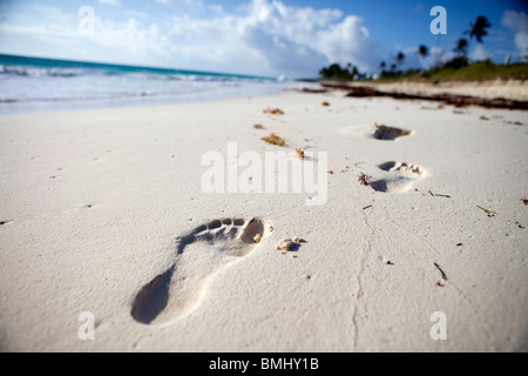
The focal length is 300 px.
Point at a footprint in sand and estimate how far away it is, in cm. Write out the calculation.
Position in the image: (196, 268)
Edge pixels: (136, 320), (256, 219)
Size in the image = sqrt((256 - 136)^2 + (320 - 219)^2) = 157 px
Actual size: about 18.0 cm
Depth = focal length * actual size / size in the image = 300 * 18.0 / 157 = 34.4 cm
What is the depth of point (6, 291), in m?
0.306
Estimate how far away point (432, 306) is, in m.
0.300
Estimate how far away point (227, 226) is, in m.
0.400
